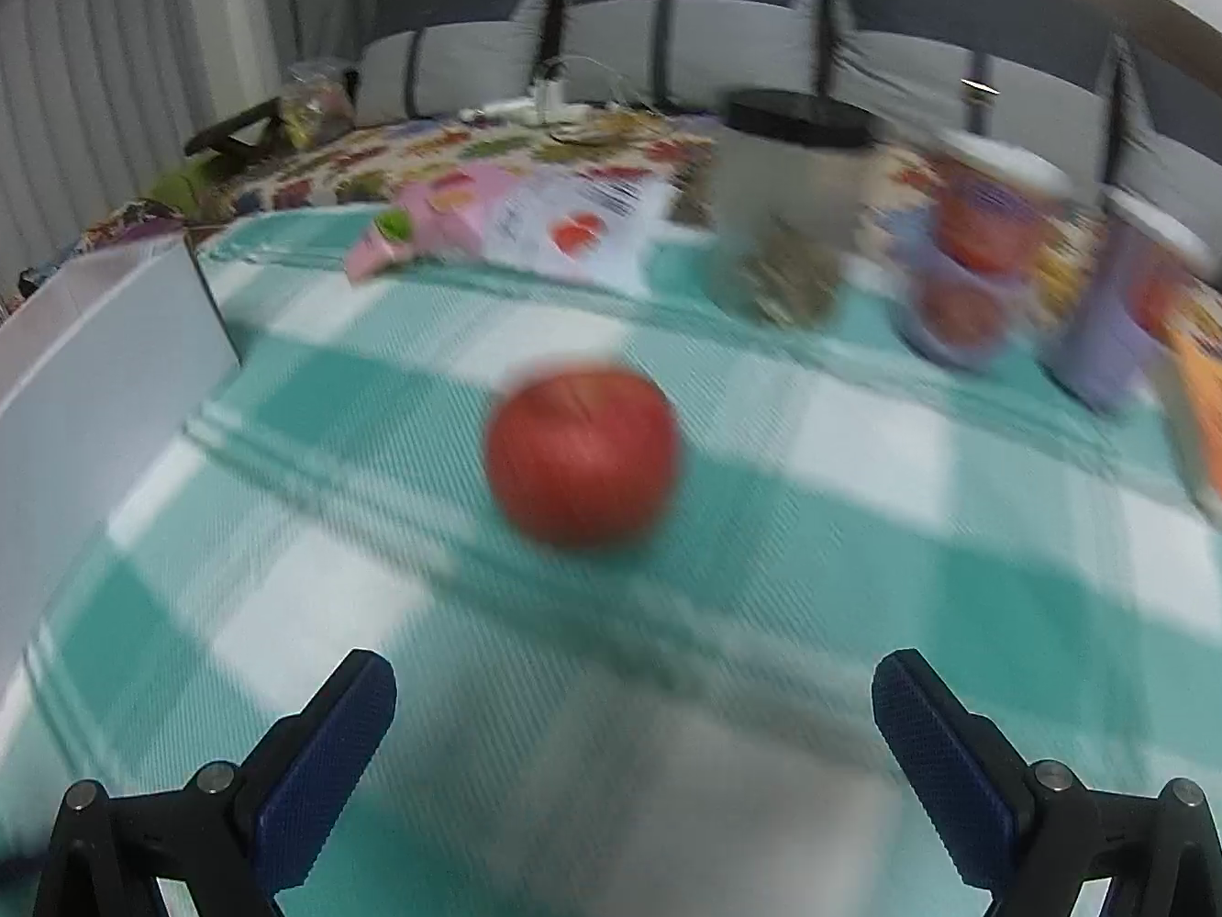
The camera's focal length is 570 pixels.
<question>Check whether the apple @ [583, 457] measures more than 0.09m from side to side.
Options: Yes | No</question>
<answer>No</answer>
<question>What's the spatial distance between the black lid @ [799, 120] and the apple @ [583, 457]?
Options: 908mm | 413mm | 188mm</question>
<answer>188mm</answer>
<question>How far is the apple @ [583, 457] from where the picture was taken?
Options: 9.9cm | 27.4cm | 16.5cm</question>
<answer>16.5cm</answer>
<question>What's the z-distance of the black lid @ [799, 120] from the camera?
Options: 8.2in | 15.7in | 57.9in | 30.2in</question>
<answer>8.2in</answer>
